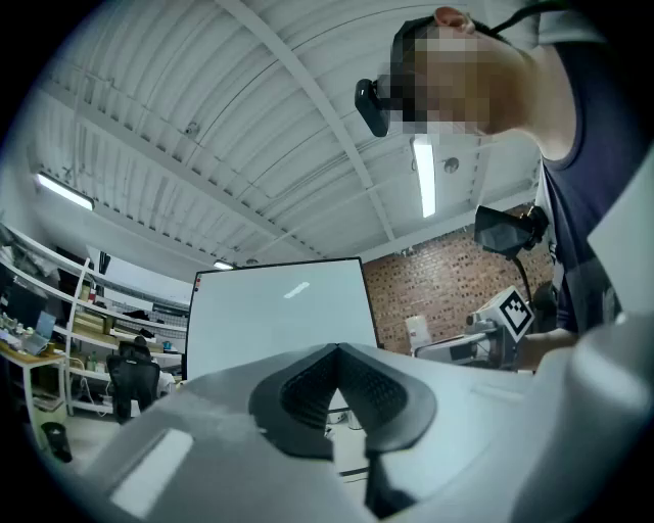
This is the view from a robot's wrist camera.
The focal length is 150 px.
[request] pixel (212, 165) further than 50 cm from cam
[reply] Yep
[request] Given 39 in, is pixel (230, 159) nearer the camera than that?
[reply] Nope
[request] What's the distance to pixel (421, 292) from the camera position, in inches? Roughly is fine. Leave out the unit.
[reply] 86
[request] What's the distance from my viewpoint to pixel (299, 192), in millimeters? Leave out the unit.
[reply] 1788
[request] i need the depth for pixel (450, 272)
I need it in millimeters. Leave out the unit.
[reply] 2037
